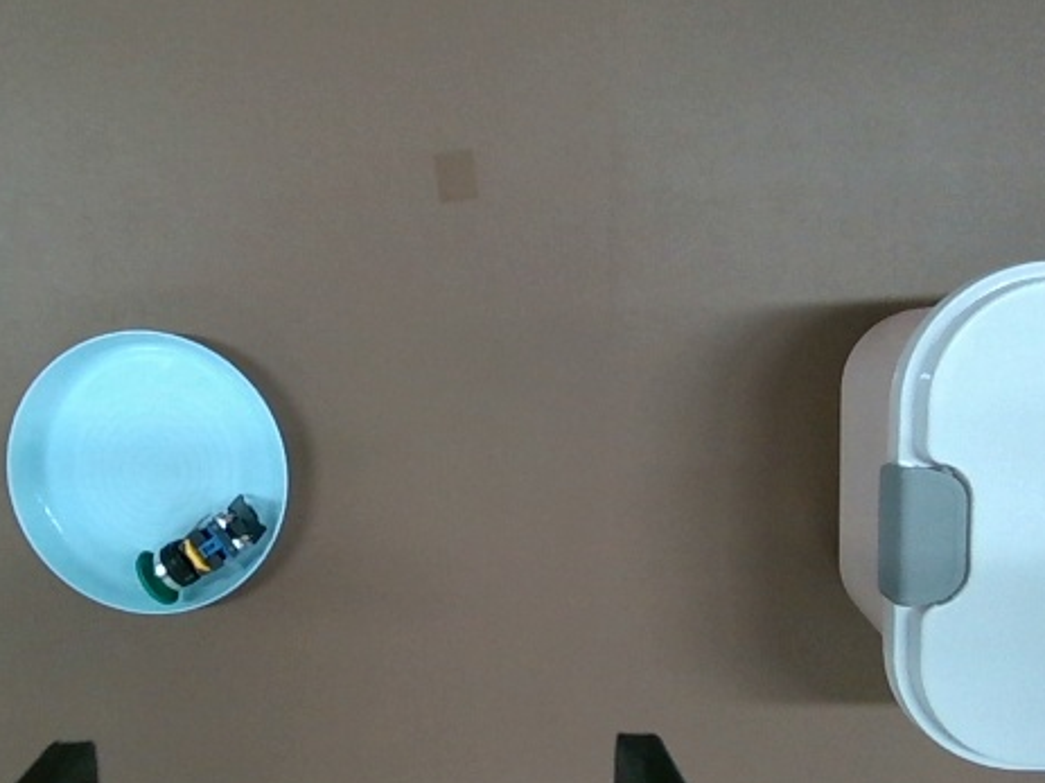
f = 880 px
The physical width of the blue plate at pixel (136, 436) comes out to 185 mm.
